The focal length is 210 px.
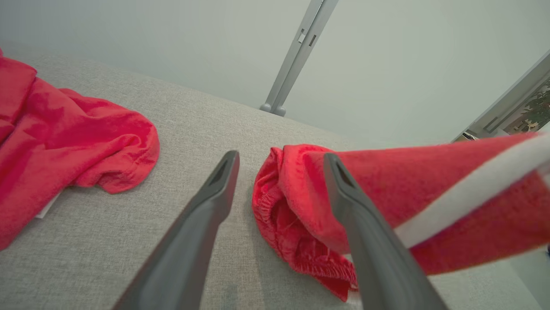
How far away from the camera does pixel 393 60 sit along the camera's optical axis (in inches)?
26.07

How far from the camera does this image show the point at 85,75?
25.5cm

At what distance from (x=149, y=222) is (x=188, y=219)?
12.2 cm

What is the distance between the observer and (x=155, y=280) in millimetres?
56

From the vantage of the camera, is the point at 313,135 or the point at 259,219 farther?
the point at 313,135

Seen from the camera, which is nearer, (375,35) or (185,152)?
(185,152)

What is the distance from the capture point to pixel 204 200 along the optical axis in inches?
3.23

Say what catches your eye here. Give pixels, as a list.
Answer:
- shorts (300, 207)

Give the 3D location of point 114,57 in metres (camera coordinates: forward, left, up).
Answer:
(0.448, 0.359, 0.216)

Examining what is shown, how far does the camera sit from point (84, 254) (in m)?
0.136

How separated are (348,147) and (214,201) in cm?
39.3

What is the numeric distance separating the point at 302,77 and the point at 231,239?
1.865 feet

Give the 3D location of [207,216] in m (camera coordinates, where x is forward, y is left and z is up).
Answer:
(0.078, 0.025, -0.023)

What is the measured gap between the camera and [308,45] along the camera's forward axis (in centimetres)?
57.6

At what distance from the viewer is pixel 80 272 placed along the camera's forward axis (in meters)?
0.129

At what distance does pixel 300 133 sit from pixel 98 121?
28.6 cm

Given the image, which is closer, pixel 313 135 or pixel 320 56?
pixel 313 135

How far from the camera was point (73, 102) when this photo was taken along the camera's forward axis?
0.578ft
